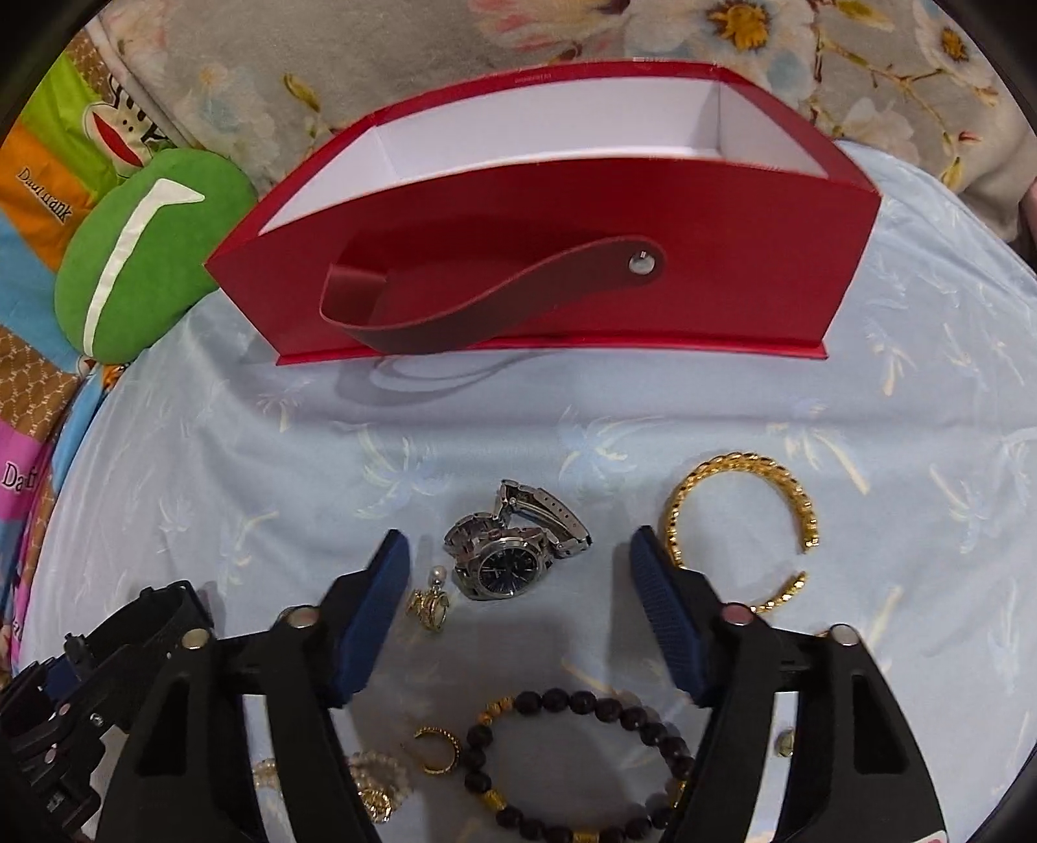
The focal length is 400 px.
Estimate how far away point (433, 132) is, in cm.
28.9
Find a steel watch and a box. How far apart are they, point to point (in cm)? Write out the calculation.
Steel watch: at (512, 552), depth ≈ 12.0 cm
Box: at (551, 260), depth ≈ 13.3 cm
Difference in the image plane ≈ 9.9 cm
Depth difference = 13.3 − 12.0 = 1.3 cm
Total distance = √(difference in the image plane² + depth difference²) = √(9.9² + 1.3²) = 10.0 cm
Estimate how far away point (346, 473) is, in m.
0.164
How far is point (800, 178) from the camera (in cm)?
8.8
